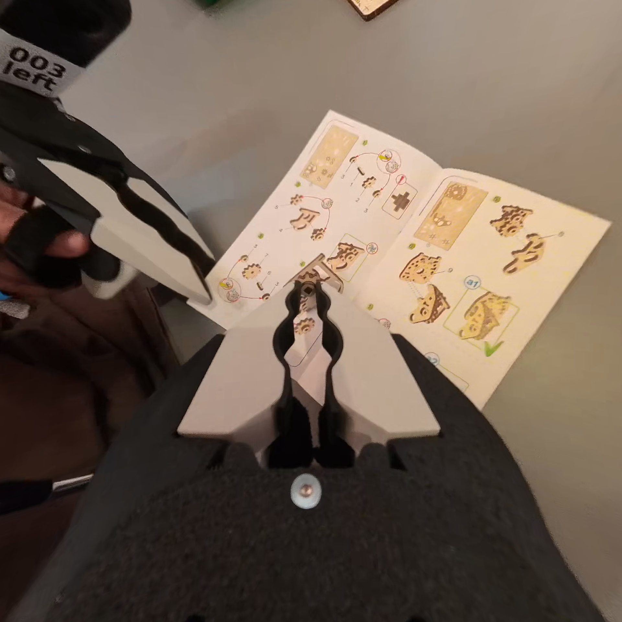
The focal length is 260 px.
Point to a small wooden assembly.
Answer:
(314,276)

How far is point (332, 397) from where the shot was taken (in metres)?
0.07

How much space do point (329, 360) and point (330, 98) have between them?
0.647ft

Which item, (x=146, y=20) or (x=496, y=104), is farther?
(x=146, y=20)

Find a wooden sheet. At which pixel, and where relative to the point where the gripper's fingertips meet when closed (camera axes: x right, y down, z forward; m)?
[373,6], offset (0.049, -0.216, 0.047)

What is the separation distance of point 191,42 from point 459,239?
0.32m

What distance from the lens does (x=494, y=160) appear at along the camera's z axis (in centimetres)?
15.8

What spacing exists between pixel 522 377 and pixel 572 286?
0.178 feet

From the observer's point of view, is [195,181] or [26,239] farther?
[195,181]

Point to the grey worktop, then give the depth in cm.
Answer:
(235, 84), 23.2 cm

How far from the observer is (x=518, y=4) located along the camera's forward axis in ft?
0.56

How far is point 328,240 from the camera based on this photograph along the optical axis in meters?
0.18

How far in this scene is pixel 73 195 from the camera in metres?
0.13

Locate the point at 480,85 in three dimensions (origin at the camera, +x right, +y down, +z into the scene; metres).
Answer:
(0.110, -0.146, 0.169)

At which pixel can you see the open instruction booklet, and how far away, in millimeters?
(420, 235), 162 millimeters

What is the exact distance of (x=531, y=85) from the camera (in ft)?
0.53

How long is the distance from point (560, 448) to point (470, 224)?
124mm

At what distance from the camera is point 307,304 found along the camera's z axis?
17.5 centimetres

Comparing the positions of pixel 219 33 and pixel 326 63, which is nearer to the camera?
pixel 326 63

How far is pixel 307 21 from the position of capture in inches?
8.70

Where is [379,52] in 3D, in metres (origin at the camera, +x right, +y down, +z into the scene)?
(0.051, -0.194, 0.195)
